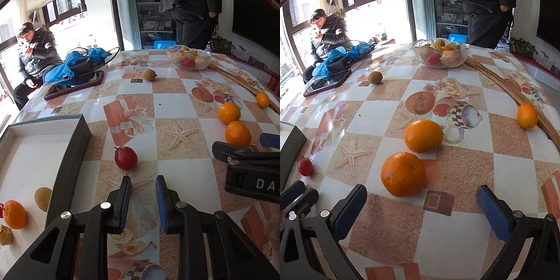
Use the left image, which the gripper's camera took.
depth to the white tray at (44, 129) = 173 mm
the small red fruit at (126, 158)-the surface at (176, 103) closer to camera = The small red fruit at (126, 158)
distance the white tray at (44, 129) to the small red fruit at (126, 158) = 153 mm
